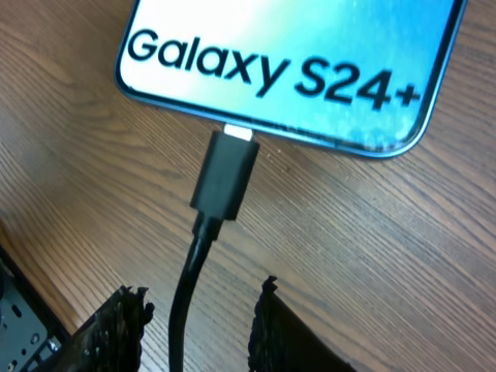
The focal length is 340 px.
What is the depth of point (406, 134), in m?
0.069
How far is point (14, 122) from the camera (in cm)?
41.7
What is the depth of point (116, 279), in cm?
34.6
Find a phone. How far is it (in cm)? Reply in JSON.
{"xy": [315, 71], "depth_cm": 7.6}
